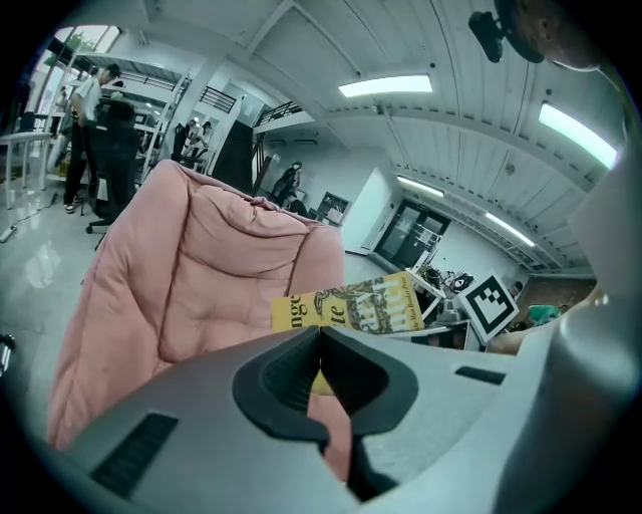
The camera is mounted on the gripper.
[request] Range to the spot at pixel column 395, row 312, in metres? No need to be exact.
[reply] It's 0.19 m away.
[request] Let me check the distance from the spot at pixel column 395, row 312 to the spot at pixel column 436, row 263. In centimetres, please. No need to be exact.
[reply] I get 524 cm.
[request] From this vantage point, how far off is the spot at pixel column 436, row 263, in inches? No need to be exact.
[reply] Approximately 158 in.
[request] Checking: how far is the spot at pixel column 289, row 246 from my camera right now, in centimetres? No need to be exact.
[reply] Close to 48 cm.
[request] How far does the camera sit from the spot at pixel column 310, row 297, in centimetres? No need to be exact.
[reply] Somewhere near 24 cm.
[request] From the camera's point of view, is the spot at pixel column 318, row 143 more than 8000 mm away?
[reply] no
